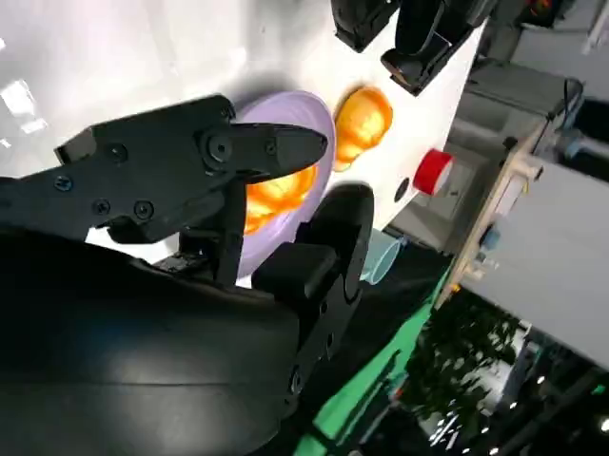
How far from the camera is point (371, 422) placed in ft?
4.668

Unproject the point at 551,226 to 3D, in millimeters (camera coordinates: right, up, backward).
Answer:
(1295, 28, -1941)

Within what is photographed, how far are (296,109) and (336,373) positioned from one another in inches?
29.32

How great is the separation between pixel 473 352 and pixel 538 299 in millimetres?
1910

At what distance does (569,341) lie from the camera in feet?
7.679

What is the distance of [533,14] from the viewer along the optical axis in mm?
1990

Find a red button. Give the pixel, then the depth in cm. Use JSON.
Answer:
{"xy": [434, 172], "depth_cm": 75.6}

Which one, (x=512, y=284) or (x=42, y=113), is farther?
(x=512, y=284)

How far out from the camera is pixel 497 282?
2.387 meters

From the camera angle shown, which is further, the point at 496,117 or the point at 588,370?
the point at 588,370

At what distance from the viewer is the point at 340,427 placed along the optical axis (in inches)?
38.98

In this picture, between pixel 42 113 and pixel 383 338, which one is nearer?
pixel 42 113

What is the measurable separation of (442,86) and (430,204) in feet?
5.058

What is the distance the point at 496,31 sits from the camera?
2.194 m

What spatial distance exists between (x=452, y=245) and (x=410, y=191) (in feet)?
4.722

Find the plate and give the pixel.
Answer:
[300,120]

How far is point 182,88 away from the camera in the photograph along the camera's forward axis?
0.829 feet

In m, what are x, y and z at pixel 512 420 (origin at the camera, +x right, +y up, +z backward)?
(2.473, -2.254, -4.394)

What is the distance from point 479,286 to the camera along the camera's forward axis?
8.226ft

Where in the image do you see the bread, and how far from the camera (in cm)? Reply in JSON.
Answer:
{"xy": [276, 194], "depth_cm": 32.3}
